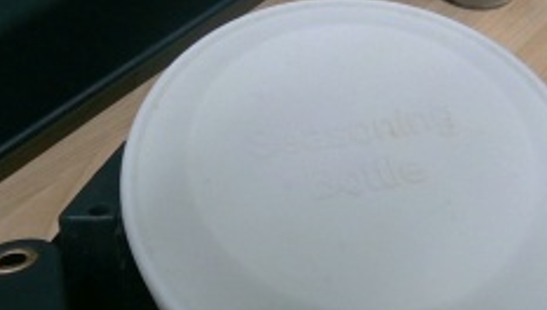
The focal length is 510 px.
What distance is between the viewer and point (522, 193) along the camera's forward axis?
7.3cm

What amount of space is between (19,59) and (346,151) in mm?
200

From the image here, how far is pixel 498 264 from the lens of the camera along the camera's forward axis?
67 mm

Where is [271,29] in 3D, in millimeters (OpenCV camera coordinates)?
(0, -22, 91)

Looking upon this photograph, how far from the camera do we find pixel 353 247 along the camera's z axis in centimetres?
6.8

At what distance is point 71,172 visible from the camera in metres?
0.210

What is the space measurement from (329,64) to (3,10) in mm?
218

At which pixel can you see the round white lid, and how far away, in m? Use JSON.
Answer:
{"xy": [360, 189], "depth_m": 0.073}

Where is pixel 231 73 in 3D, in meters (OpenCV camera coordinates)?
(-0.007, -0.013, 0.085)

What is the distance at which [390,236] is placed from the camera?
0.227 feet

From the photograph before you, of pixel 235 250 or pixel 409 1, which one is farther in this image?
pixel 409 1

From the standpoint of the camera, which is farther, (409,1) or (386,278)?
(409,1)

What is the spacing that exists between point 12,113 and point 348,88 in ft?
0.577

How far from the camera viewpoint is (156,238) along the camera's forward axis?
0.229 feet

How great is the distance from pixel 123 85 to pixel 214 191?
16.8 cm

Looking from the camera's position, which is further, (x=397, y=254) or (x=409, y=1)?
(x=409, y=1)

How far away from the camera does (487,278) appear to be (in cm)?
6.6

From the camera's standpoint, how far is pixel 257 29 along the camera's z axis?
0.297ft
